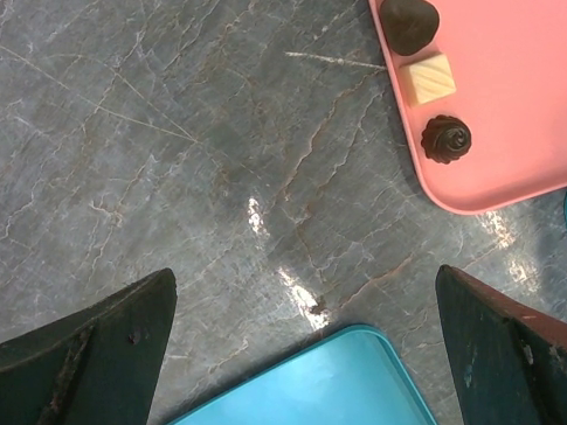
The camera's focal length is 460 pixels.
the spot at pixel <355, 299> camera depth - 0.30 meters
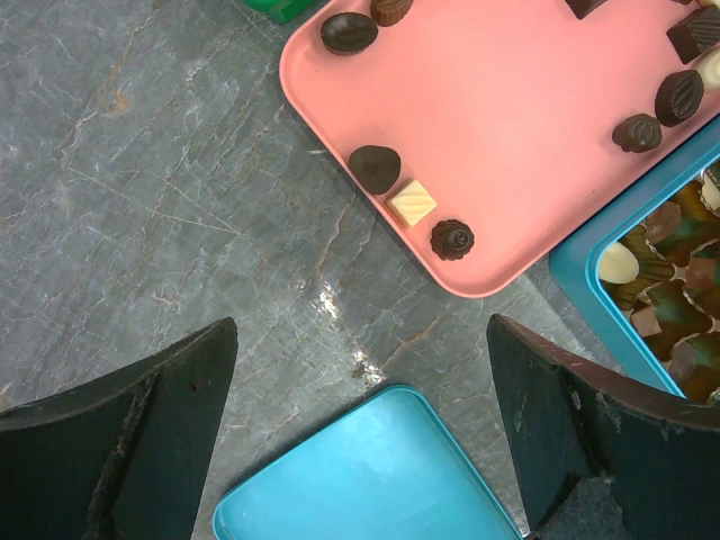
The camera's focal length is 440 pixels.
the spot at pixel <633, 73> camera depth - 0.30 meters
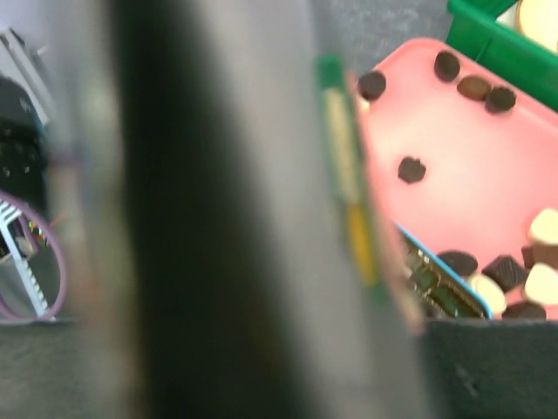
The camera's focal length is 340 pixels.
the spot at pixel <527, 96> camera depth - 0.36 meters
